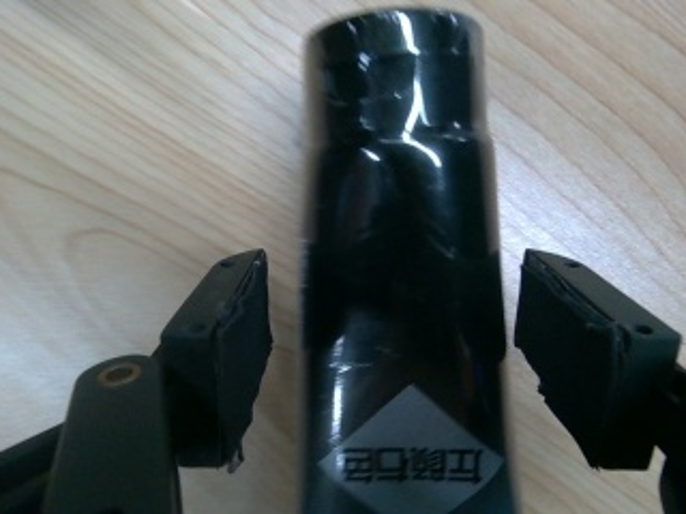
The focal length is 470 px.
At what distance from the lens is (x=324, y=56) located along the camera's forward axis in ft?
0.286

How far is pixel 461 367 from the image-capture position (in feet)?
0.276

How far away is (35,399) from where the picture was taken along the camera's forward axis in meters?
0.119

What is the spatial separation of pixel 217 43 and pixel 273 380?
8.8 cm

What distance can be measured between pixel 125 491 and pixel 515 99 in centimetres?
11.9

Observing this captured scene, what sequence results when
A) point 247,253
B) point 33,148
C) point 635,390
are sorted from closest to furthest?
point 635,390, point 247,253, point 33,148

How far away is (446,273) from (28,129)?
0.362 ft

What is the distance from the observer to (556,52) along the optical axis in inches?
4.77

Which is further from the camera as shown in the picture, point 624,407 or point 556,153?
point 556,153

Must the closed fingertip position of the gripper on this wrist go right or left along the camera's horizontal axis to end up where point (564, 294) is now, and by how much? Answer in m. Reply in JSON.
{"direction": "right", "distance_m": 0.027}

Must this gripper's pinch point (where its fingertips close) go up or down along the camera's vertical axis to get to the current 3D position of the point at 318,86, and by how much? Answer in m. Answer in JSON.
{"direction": "up", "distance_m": 0.039}

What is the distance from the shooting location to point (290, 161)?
0.120 meters

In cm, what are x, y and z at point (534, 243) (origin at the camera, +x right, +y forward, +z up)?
(5.1, 12.2, 0.4)

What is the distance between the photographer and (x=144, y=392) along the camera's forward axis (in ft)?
0.202

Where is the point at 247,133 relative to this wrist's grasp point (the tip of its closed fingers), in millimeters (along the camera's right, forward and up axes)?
(-36, 8, 38)

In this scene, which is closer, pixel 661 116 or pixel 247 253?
pixel 247 253

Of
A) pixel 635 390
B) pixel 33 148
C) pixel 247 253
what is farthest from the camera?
pixel 33 148

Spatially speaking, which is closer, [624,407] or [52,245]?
[624,407]

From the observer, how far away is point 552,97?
0.121 metres

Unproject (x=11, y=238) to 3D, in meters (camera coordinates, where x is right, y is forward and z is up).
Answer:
(-0.084, 0.119, 0.005)

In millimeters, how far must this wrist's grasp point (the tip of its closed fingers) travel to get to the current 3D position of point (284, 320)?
29

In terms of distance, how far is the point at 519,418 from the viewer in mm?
122

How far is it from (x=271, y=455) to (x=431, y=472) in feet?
0.167

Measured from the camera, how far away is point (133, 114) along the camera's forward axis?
0.393 ft

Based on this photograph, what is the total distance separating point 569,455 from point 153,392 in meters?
0.110

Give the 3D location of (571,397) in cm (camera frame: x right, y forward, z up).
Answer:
(3.9, 7.8, -2.4)

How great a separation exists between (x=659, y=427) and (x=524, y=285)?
0.108 feet
